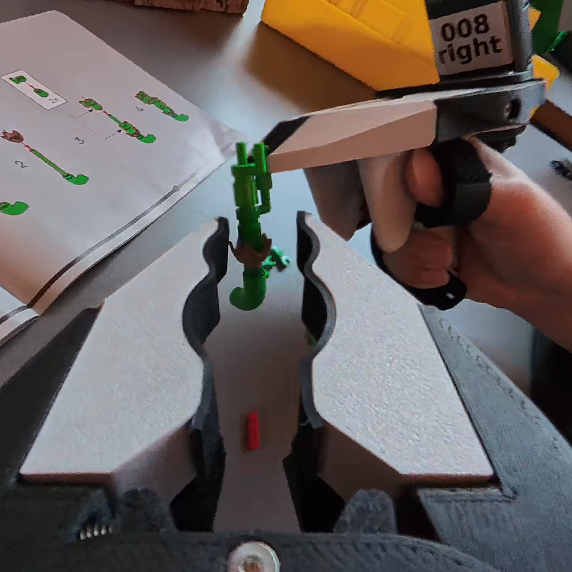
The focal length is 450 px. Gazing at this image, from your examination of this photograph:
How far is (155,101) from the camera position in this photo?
0.304 meters

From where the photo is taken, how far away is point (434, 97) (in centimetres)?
16.6

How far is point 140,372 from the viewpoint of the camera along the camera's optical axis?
0.080 meters

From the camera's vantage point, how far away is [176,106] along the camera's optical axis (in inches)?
12.21

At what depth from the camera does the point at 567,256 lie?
23.6 cm

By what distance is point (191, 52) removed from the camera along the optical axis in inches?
14.10

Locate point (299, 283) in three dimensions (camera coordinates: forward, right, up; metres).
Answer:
(0.264, 0.006, 0.003)

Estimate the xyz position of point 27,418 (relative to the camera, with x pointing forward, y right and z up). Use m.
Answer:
(0.071, -0.042, -0.021)

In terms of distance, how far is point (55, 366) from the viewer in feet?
0.263

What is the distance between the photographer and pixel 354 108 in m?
0.150

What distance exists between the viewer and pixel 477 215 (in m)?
0.185

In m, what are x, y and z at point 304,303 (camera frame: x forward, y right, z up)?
(0.109, 0.004, -0.004)
